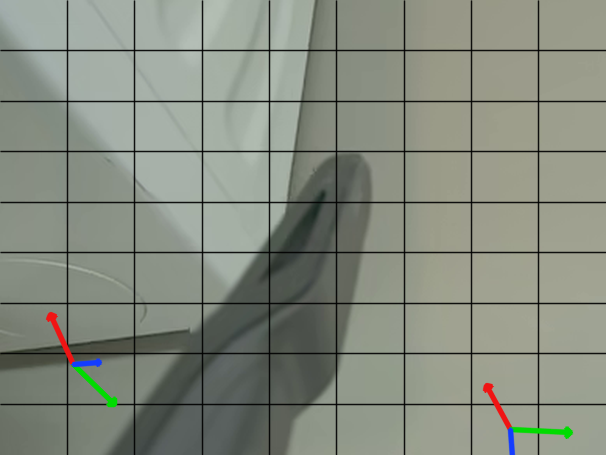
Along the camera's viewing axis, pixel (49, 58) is 13.2 in out.
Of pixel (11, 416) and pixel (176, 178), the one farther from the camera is pixel (11, 416).
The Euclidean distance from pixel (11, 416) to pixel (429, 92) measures 14.5 in.
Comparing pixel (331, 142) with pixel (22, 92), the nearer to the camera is pixel (22, 92).
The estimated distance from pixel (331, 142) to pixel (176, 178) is 8.3 in.
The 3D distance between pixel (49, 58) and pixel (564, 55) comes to 16.3 in.
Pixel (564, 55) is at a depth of 23.5 in.
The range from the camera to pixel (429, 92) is 24.2 in.
